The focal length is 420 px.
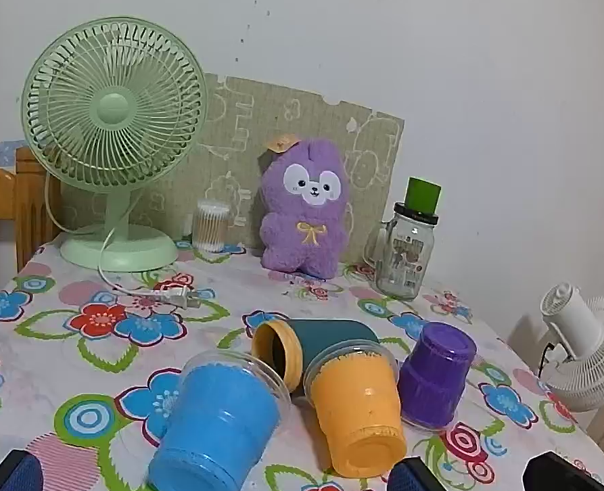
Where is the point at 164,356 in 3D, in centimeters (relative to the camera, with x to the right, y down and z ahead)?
(-12.3, 9.8, 34.7)

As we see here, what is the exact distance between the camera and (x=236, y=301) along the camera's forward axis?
1.622 feet

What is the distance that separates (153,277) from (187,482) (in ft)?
1.178

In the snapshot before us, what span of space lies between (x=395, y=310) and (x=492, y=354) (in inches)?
6.27

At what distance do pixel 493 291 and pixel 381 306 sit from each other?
424 mm

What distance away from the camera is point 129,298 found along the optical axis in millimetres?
440

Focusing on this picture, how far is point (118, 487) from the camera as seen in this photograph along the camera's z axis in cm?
19.8

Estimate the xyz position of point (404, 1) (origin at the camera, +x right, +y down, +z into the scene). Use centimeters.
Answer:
(20.8, -45.1, 65.2)

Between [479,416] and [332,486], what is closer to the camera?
[332,486]

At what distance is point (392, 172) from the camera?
2.439 ft

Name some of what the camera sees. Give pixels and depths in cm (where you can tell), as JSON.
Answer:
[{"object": "green fan", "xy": [113, 146], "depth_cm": 42.5}, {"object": "glass jar", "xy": [408, 247]}, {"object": "orange cup", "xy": [356, 410], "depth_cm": 25.8}, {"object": "blue cup", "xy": [219, 434], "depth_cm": 19.8}, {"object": "purple cup", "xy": [435, 372], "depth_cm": 32.4}, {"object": "cotton swab jar", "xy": [211, 225], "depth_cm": 64.6}]

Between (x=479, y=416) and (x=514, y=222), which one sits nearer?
(x=479, y=416)

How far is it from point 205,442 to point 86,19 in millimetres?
658

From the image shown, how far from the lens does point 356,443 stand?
243 mm

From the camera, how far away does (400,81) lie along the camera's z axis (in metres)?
0.696

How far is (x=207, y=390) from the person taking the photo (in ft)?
0.713

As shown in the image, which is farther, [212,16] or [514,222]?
[514,222]

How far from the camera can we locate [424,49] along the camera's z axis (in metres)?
0.687
